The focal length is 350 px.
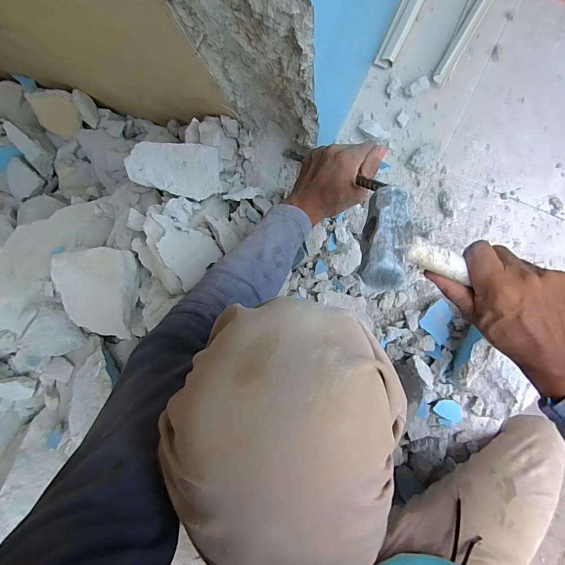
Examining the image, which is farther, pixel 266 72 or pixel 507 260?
pixel 266 72

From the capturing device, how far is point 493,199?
638mm

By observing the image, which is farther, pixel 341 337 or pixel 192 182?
pixel 192 182

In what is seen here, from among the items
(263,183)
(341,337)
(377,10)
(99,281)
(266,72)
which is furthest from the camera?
(377,10)

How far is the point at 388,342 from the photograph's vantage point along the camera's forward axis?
0.645 metres

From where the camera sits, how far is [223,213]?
24.62 inches

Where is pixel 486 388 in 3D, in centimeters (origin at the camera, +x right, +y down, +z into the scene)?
(34.7, 18.0, 59.1)

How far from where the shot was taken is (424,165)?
638 mm

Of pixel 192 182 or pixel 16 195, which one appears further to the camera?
pixel 16 195

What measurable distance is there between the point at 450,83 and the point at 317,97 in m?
0.332

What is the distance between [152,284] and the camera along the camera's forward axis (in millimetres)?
652

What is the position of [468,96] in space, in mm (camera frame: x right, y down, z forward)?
(344, -344, 644)

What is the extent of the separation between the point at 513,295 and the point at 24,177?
139.7 centimetres

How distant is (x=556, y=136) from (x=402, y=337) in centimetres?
45.7

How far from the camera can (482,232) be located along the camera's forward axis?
0.637m

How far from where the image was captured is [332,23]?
0.789 meters

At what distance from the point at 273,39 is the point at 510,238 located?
1.761 ft

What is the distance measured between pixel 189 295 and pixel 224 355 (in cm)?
22.0

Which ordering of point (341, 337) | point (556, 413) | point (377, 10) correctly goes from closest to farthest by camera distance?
point (341, 337) → point (556, 413) → point (377, 10)

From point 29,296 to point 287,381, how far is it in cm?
74.8

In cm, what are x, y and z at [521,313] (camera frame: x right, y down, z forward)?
(21.6, 2.8, 31.4)

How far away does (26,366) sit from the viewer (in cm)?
79.3

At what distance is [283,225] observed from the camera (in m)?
0.445
